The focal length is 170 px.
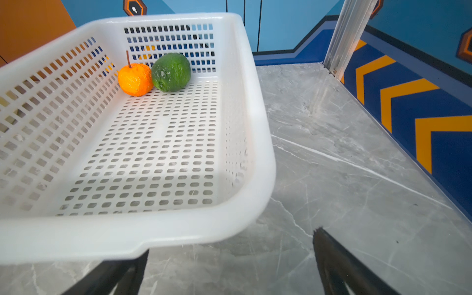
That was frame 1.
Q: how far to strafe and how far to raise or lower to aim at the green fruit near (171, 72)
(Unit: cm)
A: left: 10.1; up: 6.0
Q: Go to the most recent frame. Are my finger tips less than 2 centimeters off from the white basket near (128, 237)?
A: No.
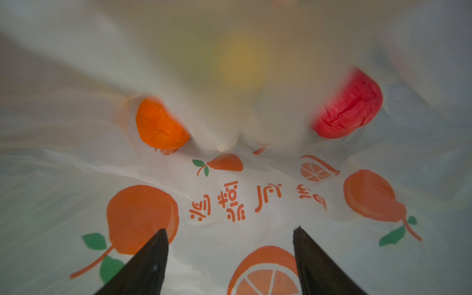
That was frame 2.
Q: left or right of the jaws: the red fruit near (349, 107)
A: right
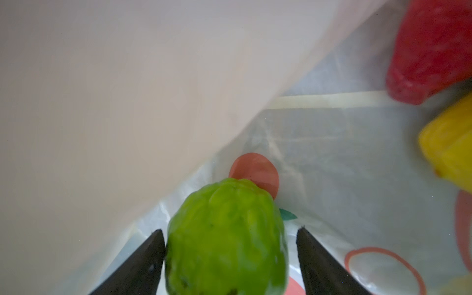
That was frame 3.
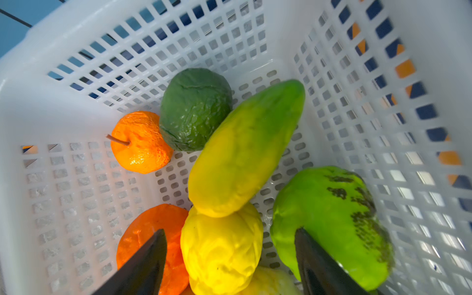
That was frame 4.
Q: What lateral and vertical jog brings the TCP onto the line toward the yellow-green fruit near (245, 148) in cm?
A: right: 1.0; up: 4.2
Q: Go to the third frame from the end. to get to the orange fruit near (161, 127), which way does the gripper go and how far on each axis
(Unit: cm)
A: left: 8.5; up: 0.9; forward: 13.3
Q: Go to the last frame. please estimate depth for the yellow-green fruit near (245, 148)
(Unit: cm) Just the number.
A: 9.6
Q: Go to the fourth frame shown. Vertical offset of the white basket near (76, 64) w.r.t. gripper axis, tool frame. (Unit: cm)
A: up: 8.1
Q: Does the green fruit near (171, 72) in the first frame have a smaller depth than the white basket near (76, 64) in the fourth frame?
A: No.
